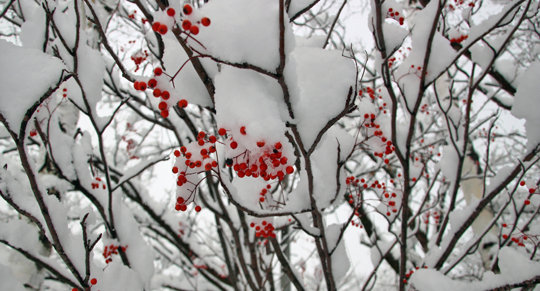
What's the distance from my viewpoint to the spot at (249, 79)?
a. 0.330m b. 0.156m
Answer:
a
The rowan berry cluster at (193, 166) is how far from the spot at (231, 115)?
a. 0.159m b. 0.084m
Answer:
b
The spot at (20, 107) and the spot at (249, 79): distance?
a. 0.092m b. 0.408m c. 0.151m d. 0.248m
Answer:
d
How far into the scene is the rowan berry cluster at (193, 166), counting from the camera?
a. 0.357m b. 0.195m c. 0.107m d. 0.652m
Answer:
a
